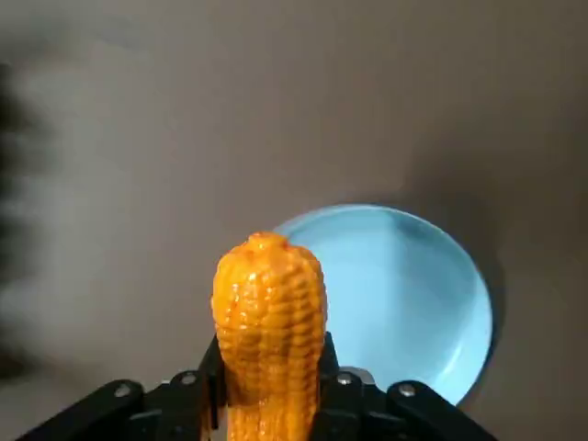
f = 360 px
In this picture, how far from the camera is the corn seen at [270, 311]?
Answer: around 11.4 cm
In this picture, how far from the camera is pixel [107, 63]?
Answer: around 23.6 cm
In this picture, how far from the camera is pixel [186, 111]?
Answer: around 24.1 cm
In this picture, how far from the camera is pixel [444, 62]?
Answer: around 22.8 cm
In this picture, how far from the camera is pixel [474, 270]?
Answer: around 23.5 cm
